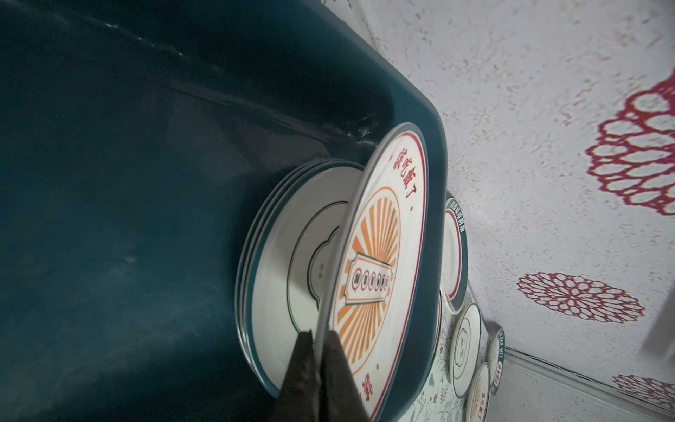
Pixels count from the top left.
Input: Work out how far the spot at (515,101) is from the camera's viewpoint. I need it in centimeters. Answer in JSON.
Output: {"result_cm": 26.6}
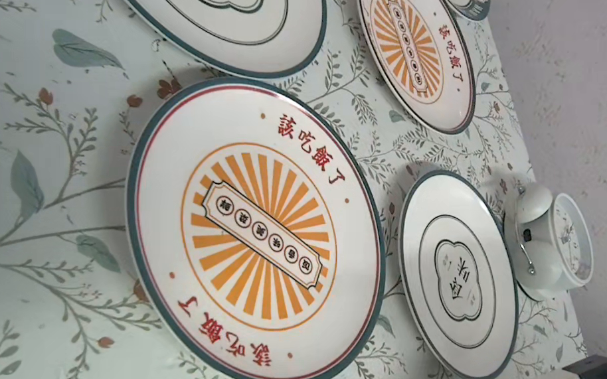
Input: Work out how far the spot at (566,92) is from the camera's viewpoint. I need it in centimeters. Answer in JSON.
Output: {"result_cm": 62.0}
